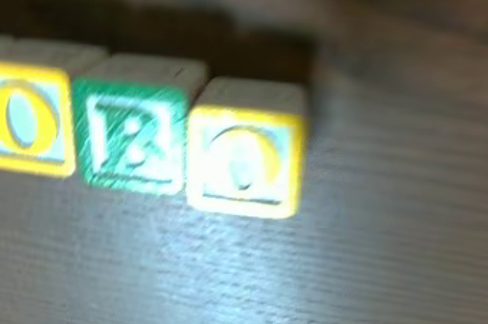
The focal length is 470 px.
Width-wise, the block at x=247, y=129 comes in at 3.0 centimeters.
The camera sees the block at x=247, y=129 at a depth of 11.8 centimeters.
